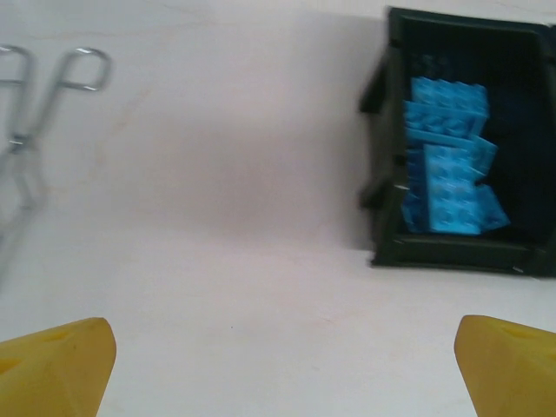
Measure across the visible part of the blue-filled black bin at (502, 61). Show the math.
Real size: about 18.2 cm
Edges: (457, 16), (457, 268)
Size in pixels = 268 - 16 = 252 px
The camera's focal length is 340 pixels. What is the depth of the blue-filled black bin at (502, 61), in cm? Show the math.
Depth = focal length * real size / size in pixels = 340 * 18.2 / 252 = 24.6 cm
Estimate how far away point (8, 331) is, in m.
0.231
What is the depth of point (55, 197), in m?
0.264
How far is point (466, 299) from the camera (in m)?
0.258
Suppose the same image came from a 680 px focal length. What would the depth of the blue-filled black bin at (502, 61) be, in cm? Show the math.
Depth = focal length * real size / size in pixels = 680 * 18.2 / 252 = 49.1 cm
